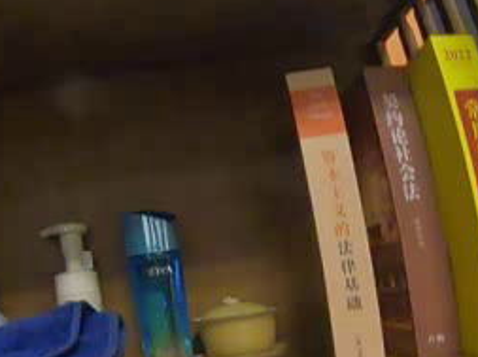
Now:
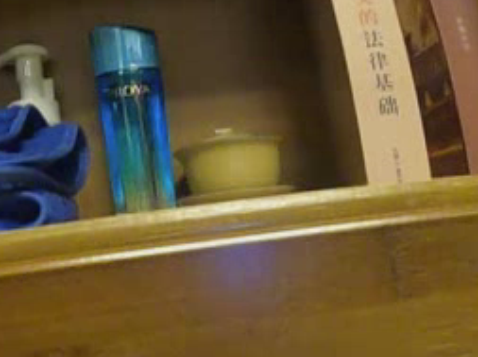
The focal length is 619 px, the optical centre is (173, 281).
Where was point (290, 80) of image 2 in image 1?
[283, 245]
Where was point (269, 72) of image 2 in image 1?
[267, 238]
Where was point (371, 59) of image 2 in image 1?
[342, 264]
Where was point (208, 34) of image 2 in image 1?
[217, 201]
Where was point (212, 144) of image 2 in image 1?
[222, 318]
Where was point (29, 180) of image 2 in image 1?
out of view
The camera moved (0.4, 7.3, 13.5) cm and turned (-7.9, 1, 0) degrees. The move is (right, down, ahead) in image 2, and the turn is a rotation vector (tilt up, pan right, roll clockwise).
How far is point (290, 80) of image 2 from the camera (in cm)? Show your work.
In image 1: (283, 245)
Lens distortion: too large to triangulate
Depth ≈ 52.3 cm
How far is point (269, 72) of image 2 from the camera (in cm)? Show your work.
In image 1: (267, 238)
Lens distortion: too large to triangulate
Depth ≈ 52.2 cm
